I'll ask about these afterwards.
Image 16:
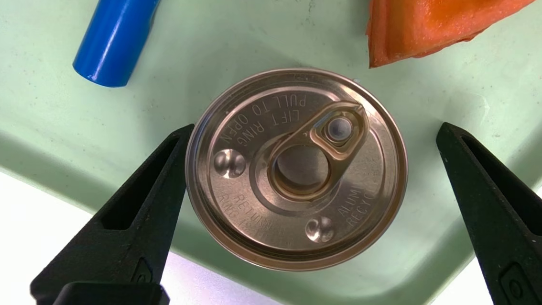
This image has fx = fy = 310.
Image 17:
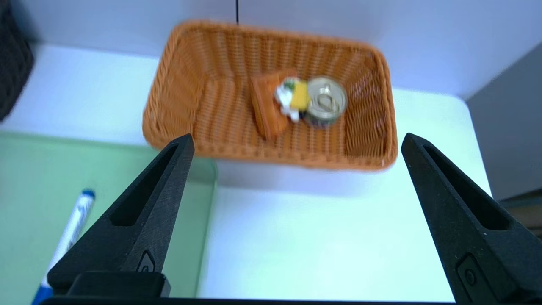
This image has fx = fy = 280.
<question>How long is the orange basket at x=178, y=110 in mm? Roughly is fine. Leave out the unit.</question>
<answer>299</answer>
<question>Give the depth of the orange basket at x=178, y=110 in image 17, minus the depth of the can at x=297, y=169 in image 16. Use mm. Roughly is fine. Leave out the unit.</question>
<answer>271</answer>
